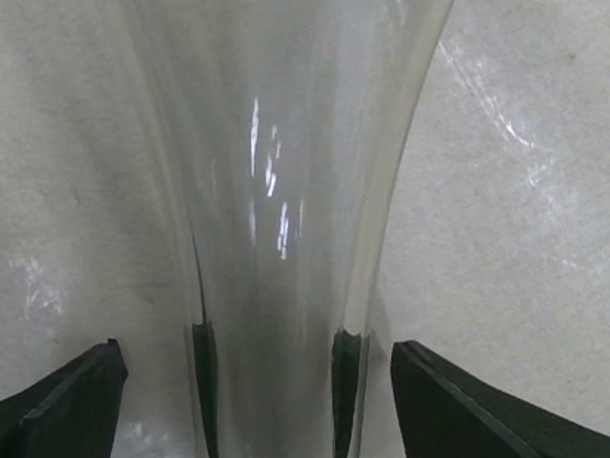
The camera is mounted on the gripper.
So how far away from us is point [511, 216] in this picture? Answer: 0.164 metres.
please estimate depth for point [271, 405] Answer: 0.161 metres.
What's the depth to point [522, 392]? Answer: 0.172 metres.
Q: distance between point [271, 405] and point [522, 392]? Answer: 0.065 metres.
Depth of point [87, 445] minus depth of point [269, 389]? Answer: -0.049 metres.
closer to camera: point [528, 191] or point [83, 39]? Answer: Point [83, 39].
